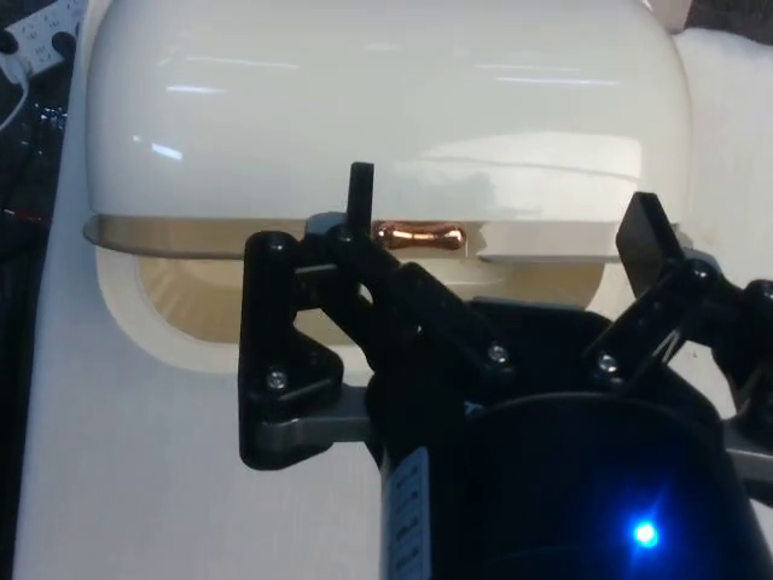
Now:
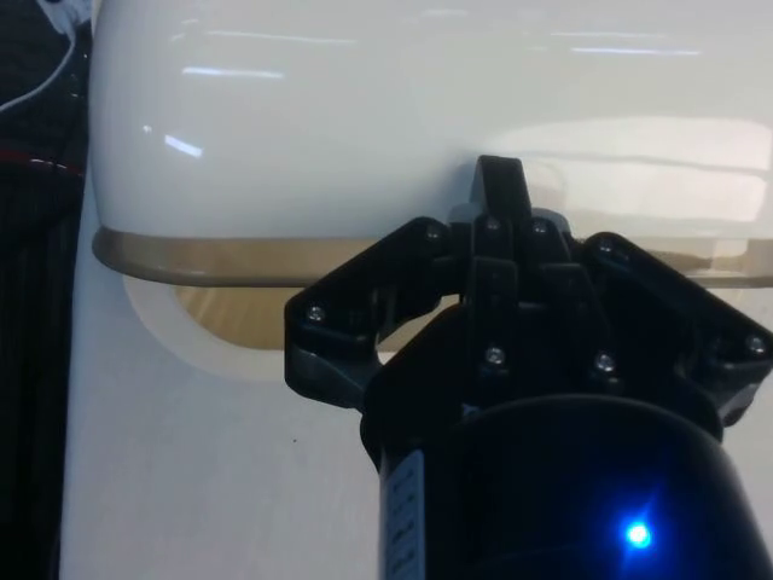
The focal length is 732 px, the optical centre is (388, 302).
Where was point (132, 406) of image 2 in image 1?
[91, 416]
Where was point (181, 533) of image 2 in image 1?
[135, 541]
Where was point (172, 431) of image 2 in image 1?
[128, 440]
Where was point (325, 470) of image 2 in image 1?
[274, 475]
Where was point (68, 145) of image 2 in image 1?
[16, 190]
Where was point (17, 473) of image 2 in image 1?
out of view
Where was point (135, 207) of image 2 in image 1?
[126, 197]
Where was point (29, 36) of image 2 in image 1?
out of view
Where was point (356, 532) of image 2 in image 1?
[303, 535]
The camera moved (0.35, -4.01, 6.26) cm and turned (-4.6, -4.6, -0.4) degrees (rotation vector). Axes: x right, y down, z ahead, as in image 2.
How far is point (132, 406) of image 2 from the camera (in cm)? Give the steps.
Match in image 1: (91, 416)
Lens distortion: small
Without the rotation = (91, 416) rotated by (4.6, 4.6, 0.4) degrees = (159, 352)
Disparity in y = 352 - 406 = -54 px
Pixels from centre = 352 - 302 = 50 px
Depth = (focal length · move down - pixels from centre · move ahead) / disparity = (732 · (-4.01) - 50 · 6.26) / (-54) = (-2935.32 - 313) / (-54) = -3248.32 / (-54) = 60.2 cm
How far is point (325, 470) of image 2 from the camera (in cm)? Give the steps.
Match in image 1: (274, 475)
Lens distortion: small
Without the rotation = (274, 475) rotated by (4.6, 4.6, 0.4) degrees = (334, 412)
Disparity in y = 412 - 470 = -58 px
Pixels from centre = 412 - 302 = 110 px
Depth = (focal length · move down - pixels from centre · move ahead) / disparity = (732 · (-4.01) - 110 · 6.26) / (-58) = (-2935.32 - 688.6) / (-58) = -3623.92 / (-58) = 62.5 cm
